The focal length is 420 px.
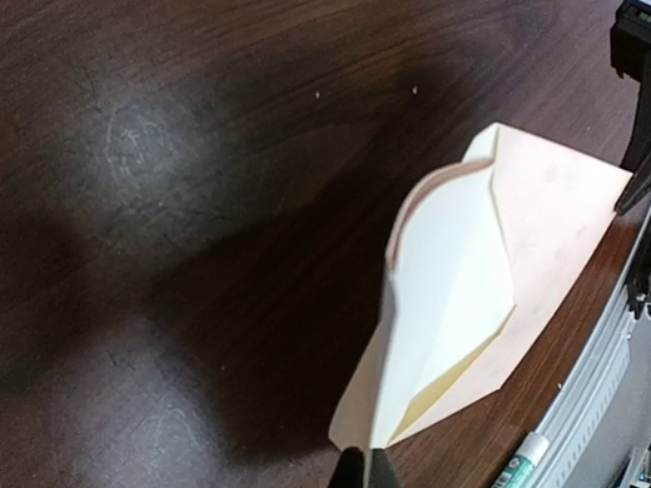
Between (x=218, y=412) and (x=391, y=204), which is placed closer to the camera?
(x=218, y=412)

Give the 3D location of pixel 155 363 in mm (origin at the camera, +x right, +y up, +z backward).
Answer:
(-61, -42, -138)

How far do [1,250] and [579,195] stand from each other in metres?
0.209

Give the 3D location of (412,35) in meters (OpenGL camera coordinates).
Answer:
(0.042, 0.105, -0.190)

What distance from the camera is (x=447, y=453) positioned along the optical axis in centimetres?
22.7

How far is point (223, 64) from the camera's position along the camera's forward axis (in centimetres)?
14.4

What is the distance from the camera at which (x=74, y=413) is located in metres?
0.122

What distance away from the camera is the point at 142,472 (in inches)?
5.31

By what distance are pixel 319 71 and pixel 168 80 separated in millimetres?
63

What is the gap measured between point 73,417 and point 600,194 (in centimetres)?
22.4

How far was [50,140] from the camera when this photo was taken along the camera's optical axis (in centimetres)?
11.5

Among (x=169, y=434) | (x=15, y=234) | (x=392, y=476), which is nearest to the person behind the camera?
(x=392, y=476)

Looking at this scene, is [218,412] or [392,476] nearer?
[392,476]

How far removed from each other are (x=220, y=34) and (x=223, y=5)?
0.012 meters

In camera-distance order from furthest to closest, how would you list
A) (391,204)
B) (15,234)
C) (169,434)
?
(391,204) > (169,434) > (15,234)

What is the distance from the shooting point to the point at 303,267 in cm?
16.8

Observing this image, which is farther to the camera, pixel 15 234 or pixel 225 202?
pixel 225 202

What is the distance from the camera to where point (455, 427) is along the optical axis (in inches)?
9.01

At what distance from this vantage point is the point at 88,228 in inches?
4.88

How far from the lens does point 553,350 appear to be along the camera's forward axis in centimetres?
28.9

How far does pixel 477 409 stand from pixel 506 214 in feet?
0.527

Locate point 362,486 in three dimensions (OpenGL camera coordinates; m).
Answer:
(0.007, -0.048, -0.074)

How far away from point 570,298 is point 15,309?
351 millimetres
